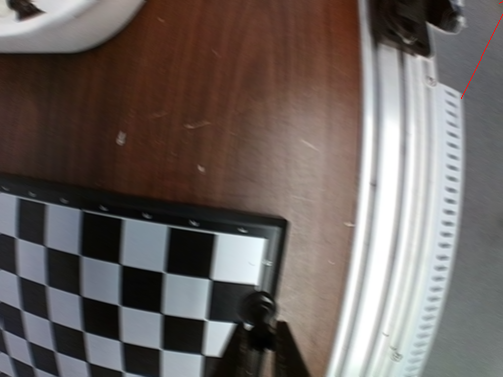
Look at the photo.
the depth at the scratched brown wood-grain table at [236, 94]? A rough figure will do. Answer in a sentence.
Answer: The depth of the scratched brown wood-grain table at [236, 94] is 18 cm.
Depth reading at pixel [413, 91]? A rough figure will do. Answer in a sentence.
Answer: Along the camera's viewing axis, pixel [413, 91] is 20 cm out.
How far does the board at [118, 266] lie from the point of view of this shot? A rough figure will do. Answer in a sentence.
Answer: From where the picture was taken, the board at [118, 266] is about 16 cm away.
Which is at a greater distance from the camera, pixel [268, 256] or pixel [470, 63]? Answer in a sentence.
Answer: Between pixel [268, 256] and pixel [470, 63], the one lying at greater depth is pixel [470, 63].
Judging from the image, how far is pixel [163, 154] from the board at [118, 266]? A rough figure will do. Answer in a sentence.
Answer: The board at [118, 266] lies at a distance from pixel [163, 154] of about 8 cm.
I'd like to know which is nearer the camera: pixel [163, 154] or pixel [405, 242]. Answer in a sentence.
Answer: Looking at pixel [163, 154] and pixel [405, 242], what sits nearer the lens is pixel [163, 154].
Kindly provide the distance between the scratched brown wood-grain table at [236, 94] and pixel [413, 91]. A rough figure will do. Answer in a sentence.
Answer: Taking depth into account, the scratched brown wood-grain table at [236, 94] and pixel [413, 91] are 16 cm apart.
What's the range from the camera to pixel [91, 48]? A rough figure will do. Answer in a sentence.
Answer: Pixel [91, 48] sits 16 cm from the camera.
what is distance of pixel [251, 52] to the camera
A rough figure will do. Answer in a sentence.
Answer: The estimated depth of pixel [251, 52] from the camera is 18 cm.
